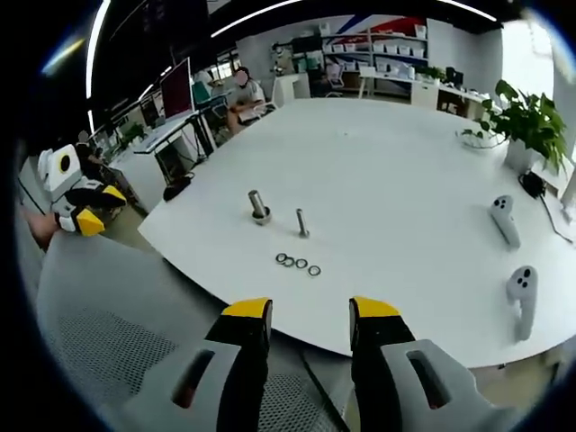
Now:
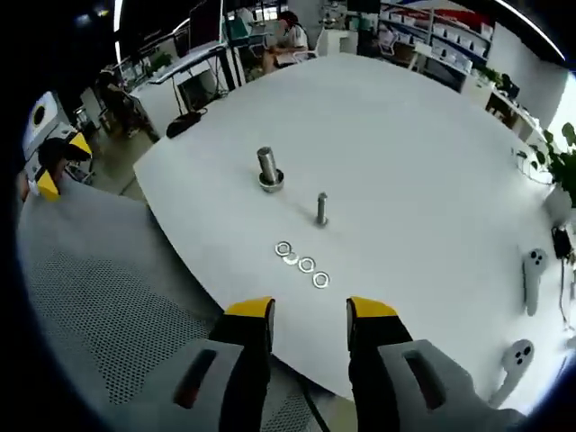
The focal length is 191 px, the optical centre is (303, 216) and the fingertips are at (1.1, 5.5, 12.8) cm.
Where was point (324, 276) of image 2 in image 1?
[315, 269]
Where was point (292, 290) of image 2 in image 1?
[293, 283]
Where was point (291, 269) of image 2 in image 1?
[289, 270]
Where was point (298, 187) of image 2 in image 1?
[283, 216]
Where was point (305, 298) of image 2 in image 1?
[304, 286]
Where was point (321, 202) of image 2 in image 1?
[300, 216]
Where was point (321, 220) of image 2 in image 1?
[304, 233]
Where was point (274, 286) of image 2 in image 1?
[279, 285]
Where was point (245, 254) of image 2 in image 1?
[252, 269]
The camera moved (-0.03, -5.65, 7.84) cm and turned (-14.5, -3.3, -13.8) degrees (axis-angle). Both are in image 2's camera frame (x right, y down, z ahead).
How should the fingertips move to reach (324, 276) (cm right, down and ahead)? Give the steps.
Same point in image 1: (315, 269)
Lens distortion: small
Corrected for the turn = (315, 269) rotated by (14.5, 3.3, 13.8) degrees = (318, 222)
Shift in y = 222 - 276 = -54 px
Pixels from centre = 222 - 216 = 6 px
Depth = (focal length * move down - pixels from centre * move ahead) / shift = (191 * (-5.65) - 6 * 7.84) / (-54) = (-1079.15 - 47.04) / (-54) = -1126.19 / (-54) = 20.9 cm
Right of the camera ≈ 2.4 cm
Down from the camera ≈ 7.0 cm
From the fingertips = (right, down, depth) - fingertips = (2.4, 7.0, 20.9) - (1.1, 5.5, 12.8) = (1.3, 1.5, 8.1) cm
Is that point where the fingertips would close? no
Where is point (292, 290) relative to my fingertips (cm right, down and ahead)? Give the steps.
Same point in image 1: (293, 283)
Lens distortion: small
Corrected for the turn = (293, 283) rotated by (14.5, 3.3, 13.8) degrees = (295, 230)
Shift in y = 230 - 290 = -60 px
Pixels from centre = 230 - 216 = 14 px
Depth = (focal length * move down - pixels from centre * move ahead) / shift = (191 * (-5.65) - 14 * 7.84) / (-60) = (-1079.15 - 109.76) / (-60) = -1188.91 / (-60) = 19.8 cm
Right of the camera ≈ -1.1 cm
Down from the camera ≈ 8.1 cm
From the fingertips = (right, down, depth) - fingertips = (-1.1, 8.1, 19.8) - (1.1, 5.5, 12.8) = (-2.2, 2.6, 7.0) cm
Is that point where the fingertips would close? no
